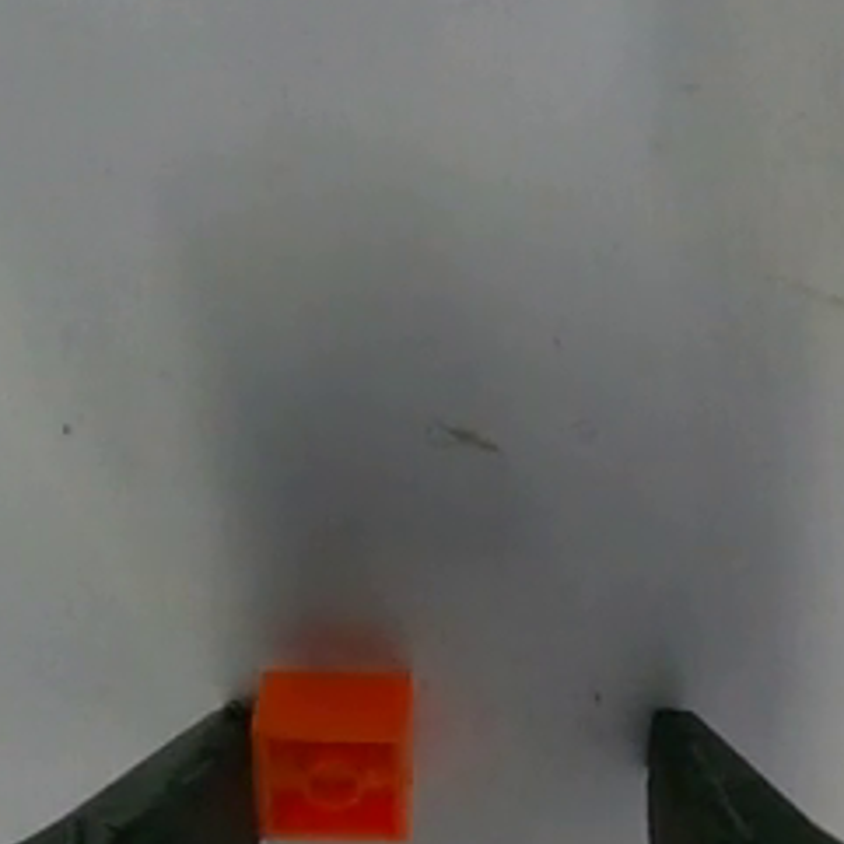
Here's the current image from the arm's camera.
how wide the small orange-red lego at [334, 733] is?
1.6 cm
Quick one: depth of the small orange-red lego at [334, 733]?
13.9 cm
